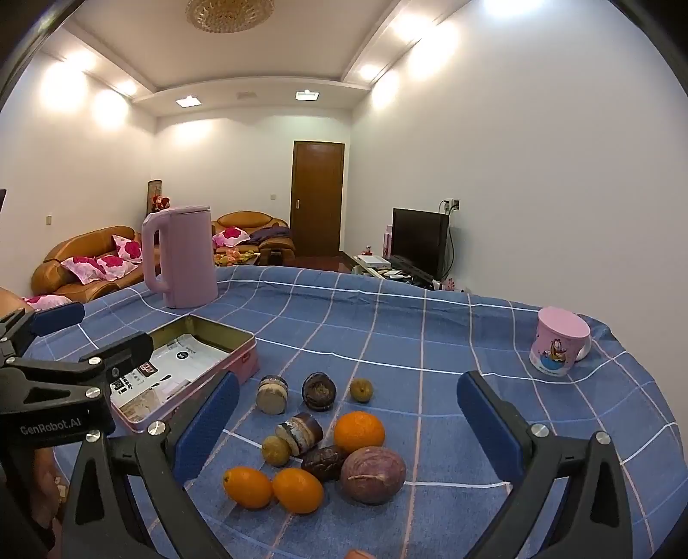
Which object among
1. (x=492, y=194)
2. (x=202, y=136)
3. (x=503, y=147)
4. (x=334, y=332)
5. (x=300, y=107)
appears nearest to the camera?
(x=334, y=332)

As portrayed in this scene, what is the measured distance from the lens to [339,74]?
267.8 centimetres

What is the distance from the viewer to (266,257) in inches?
128.25

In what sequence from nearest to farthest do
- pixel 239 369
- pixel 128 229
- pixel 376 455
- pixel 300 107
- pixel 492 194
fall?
pixel 376 455
pixel 239 369
pixel 492 194
pixel 128 229
pixel 300 107

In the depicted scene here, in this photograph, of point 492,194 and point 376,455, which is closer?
point 376,455

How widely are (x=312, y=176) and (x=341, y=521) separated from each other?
4.634m

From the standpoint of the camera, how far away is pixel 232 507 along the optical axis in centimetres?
14.3

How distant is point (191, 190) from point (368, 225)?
3040 millimetres

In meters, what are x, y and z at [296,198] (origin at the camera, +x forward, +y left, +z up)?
(4.229, 0.859, 1.666)

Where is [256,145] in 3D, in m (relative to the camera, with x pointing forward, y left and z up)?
(3.729, 1.519, 2.532)

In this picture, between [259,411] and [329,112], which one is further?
[329,112]

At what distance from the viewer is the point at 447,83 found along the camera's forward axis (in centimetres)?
142.4

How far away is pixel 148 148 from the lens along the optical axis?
3.028 metres

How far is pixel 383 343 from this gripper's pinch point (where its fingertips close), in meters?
0.299

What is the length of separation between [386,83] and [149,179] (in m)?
4.041

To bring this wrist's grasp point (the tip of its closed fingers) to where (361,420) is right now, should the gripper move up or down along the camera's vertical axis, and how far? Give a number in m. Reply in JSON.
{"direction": "down", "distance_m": 0.075}

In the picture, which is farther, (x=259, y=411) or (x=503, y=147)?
(x=503, y=147)

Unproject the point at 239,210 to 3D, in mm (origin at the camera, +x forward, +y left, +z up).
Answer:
(3988, 1795, 1432)

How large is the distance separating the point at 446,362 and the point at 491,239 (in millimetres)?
1256

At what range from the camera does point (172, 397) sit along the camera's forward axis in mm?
193

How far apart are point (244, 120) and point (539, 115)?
4.355 m

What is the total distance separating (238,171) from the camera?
3786 mm

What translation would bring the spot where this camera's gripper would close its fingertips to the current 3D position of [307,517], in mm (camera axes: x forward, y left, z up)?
(17, 31, -132)

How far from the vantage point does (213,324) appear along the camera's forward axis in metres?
0.351

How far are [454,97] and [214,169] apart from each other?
3.811 metres

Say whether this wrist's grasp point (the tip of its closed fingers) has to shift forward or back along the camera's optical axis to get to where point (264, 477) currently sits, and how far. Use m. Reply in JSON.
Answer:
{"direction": "forward", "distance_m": 0.029}

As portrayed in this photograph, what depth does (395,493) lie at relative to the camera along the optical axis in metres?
0.156
